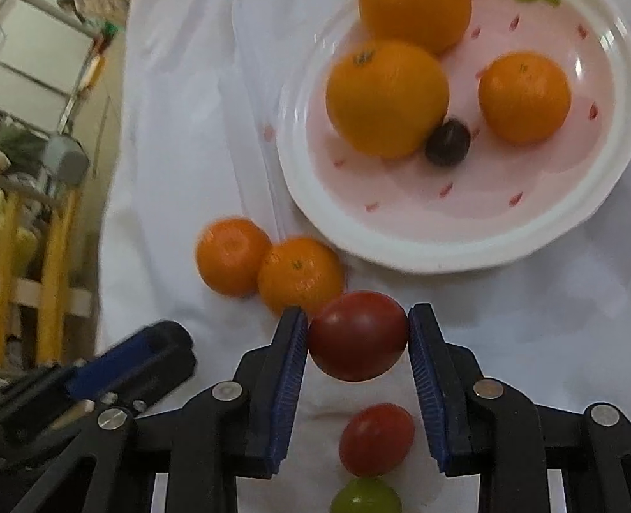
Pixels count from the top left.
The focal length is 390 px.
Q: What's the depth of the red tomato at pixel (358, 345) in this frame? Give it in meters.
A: 0.11 m, roughly.
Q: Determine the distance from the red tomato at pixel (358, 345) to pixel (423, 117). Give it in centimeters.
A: About 11 cm apart.
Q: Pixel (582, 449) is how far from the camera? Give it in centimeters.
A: Pixel (582, 449) sits about 6 cm away.
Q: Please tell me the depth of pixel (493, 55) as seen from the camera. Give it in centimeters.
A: Roughly 18 cm.
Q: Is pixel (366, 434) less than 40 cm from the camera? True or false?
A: True
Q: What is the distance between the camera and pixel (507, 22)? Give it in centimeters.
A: Pixel (507, 22) sits about 17 cm away.
